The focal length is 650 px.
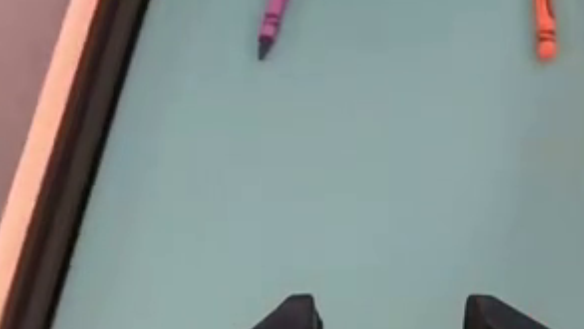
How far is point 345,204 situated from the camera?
0.327m

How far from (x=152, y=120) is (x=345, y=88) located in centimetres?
10.4

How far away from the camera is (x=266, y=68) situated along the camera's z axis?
348 mm

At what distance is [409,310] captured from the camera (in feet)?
1.023

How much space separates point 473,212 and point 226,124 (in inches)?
5.32

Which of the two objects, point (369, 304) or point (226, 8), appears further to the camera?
point (226, 8)

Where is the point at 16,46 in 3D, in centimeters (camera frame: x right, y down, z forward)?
(-45.6, -19.4, 111.9)

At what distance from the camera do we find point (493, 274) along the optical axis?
12.18 inches

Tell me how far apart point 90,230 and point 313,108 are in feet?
0.435

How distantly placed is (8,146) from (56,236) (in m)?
0.834

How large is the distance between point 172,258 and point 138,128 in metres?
0.072

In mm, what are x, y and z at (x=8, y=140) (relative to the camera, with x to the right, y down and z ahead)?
(-462, -37, 1090)

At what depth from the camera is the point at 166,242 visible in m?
0.335

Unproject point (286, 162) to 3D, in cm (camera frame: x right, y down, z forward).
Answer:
(-0.3, -0.1, 33.6)

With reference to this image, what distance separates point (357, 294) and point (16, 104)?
0.934 m

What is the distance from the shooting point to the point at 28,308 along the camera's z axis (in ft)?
1.064

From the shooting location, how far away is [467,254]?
313mm

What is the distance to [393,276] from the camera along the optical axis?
1.037 feet

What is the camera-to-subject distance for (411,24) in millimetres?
342
